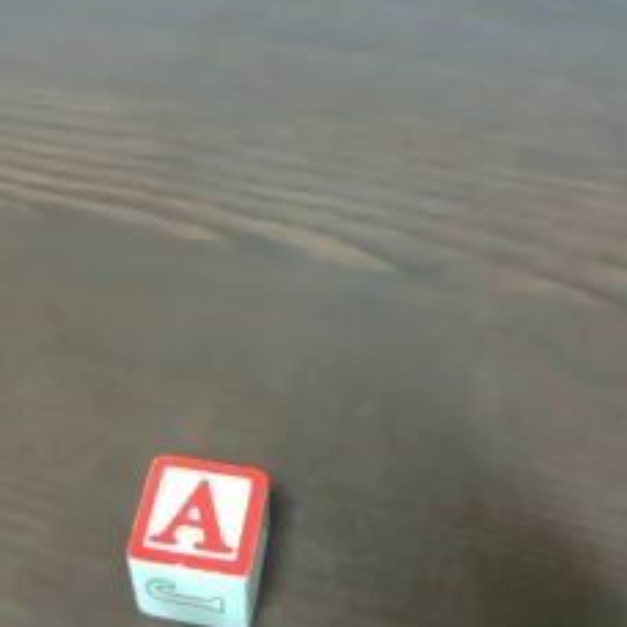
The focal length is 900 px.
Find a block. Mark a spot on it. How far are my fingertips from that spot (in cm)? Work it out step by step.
Where the fingertips would meet: at (239, 612), depth: about 9.5 cm
Block: at (196, 554), depth: about 21.2 cm
Ahead = object depth - fingertip depth = 21.2 - 9.5 = 11.7 cm
Right of the fingertips: about -1.1 cm
Down from the fingertips: about 2.8 cm
Total distance = sqrt(ahead^2 + right^2 + down^2) = sqrt(11.7^2 + (-1.1)^2 + 2.8^2) = 12.1 cm
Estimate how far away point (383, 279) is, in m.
0.317
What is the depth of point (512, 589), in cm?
23.7
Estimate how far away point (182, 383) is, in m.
0.286
